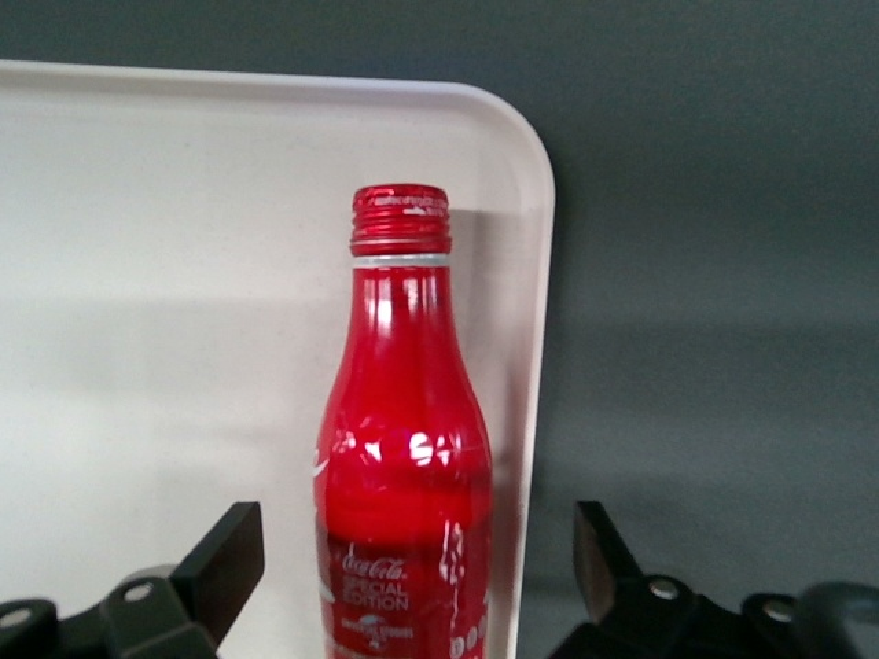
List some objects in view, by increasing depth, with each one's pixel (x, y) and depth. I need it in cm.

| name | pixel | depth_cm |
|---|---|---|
| red Coca-Cola bottle | [403, 483] | 13.6 |
| white plastic tray | [175, 264] | 18.1 |

